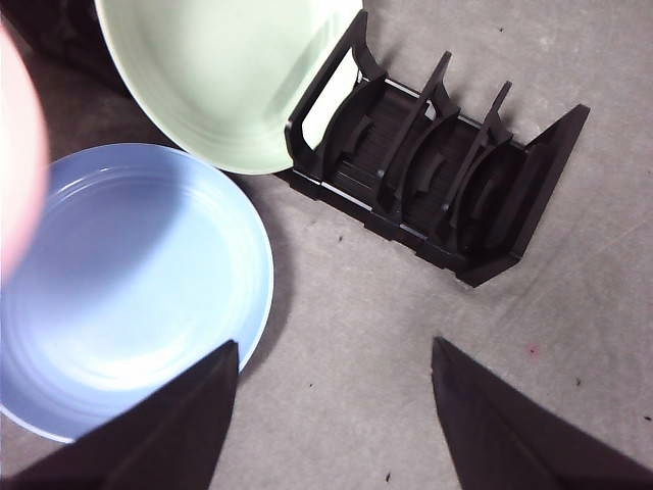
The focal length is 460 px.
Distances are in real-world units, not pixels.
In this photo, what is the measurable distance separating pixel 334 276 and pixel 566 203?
19.2 centimetres

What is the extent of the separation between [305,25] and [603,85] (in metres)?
0.259

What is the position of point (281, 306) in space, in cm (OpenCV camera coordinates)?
(-3.8, 4.5, 32.9)

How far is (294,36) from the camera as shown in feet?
1.099

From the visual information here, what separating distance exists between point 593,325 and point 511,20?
268 millimetres

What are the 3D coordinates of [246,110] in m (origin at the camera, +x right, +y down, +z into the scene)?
(-0.062, -0.093, 0.324)

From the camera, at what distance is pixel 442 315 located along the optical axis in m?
0.332

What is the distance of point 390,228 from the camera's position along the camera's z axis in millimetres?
334

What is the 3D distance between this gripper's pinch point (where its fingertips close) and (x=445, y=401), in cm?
3.0

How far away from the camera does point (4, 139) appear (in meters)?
0.250

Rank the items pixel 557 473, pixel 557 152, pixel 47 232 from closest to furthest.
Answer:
pixel 557 473 → pixel 557 152 → pixel 47 232

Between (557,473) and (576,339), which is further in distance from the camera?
(576,339)

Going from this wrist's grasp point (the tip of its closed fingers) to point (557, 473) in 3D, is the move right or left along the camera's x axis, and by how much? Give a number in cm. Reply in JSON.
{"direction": "right", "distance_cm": 3.1}

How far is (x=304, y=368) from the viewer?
0.318 metres

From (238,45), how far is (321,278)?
0.170 meters

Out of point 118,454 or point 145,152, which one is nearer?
point 118,454

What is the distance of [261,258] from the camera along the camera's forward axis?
31.9cm

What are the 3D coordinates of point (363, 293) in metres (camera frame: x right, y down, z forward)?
(0.021, 0.036, 0.334)

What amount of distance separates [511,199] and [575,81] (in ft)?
0.555

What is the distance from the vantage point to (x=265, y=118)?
0.334 m

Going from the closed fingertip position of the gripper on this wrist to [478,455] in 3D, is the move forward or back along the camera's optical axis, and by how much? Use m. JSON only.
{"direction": "back", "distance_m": 0.032}

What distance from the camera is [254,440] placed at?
0.995ft

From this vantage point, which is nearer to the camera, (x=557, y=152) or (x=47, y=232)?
(x=557, y=152)

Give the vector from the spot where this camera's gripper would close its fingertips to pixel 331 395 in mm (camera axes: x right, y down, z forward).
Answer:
(-3, 74, 190)

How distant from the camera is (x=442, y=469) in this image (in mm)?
304

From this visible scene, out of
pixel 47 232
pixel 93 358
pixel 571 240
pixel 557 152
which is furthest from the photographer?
pixel 571 240

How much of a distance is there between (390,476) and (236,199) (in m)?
0.213
